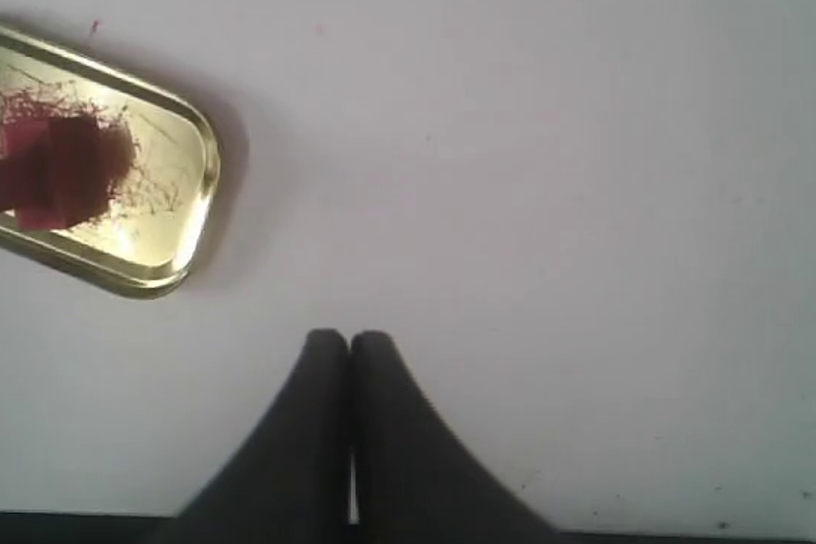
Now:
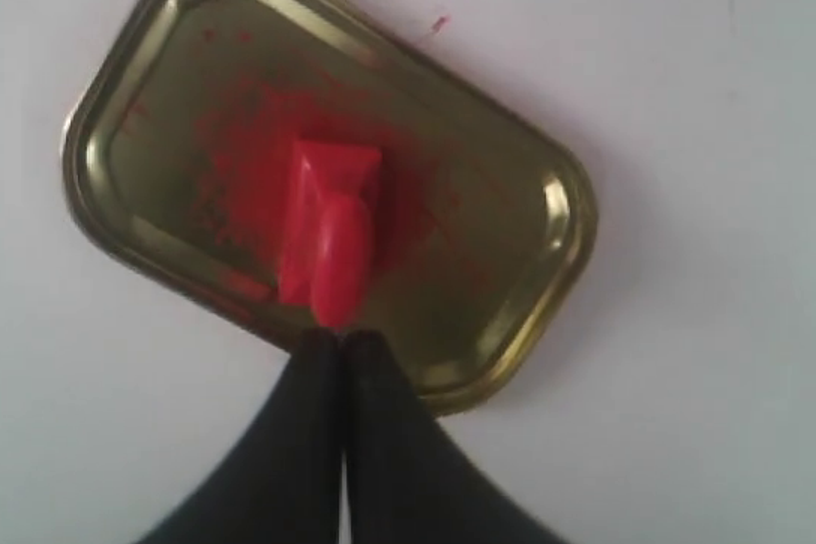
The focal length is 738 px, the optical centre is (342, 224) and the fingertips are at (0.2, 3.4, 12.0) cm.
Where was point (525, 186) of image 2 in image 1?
[181, 127]
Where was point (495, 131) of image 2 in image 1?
[146, 92]
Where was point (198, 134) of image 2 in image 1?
out of view
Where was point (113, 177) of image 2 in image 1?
out of view
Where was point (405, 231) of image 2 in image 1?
[112, 172]
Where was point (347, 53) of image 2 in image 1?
[41, 60]
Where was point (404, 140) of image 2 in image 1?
[92, 110]
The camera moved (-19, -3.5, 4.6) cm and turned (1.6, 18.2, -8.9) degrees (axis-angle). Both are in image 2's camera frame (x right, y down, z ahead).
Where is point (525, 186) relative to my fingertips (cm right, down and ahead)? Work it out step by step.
In image 1: (181, 127)
Lens distortion: small
Without the rotation = (181, 127) rotated by (-1.6, -18.2, 8.9) degrees = (-72, 90)
Disparity in x = -72 - 525 = -597 px
Pixels from centre = -72 - 342 = -414 px
Depth = (focal length * move right - pixels from centre * move ahead) / disparity = (738 * (-19) - (-414) * 4.6) / (-597) = (-14022 - (-1904.4)) / (-597) = -12117.6 / (-597) = 20.3 cm
Right of the camera = (x - centre x) * depth / focal length = (525 - 342) * 20.3 / 738 = 5.0 cm
Down from the camera = (y - centre y) * depth / focal length = (186 - 224) * 20.3 / 738 = -1.0 cm
From the fingertips = (right, down, depth) - fingertips = (5.0, -1.0, 20.3) - (0.2, 3.4, 12.0) = (4.8, -4.4, 8.3) cm
Between the fingers? no
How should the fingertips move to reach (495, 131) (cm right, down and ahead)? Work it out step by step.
In image 1: (146, 92)
Lens distortion: small
Without the rotation = (146, 92) rotated by (-1.6, -18.2, 8.9) degrees = (-109, 43)
Disparity in x = -109 - 495 = -604 px
Pixels from centre = -109 - 342 = -451 px
Depth = (focal length * move right - pixels from centre * move ahead) / disparity = (738 * (-19) - (-451) * 4.6) / (-604) = (-14022 - (-2074.6)) / (-604) = -11947.4 / (-604) = 19.8 cm
Right of the camera = (x - centre x) * depth / focal length = (495 - 342) * 19.8 / 738 = 4.1 cm
Down from the camera = (y - centre y) * depth / focal length = (131 - 224) * 19.8 / 738 = -2.5 cm
From the fingertips = (right, down, depth) - fingertips = (4.1, -2.5, 19.8) - (0.2, 3.4, 12.0) = (3.9, -5.9, 7.8) cm
Between the fingers? no
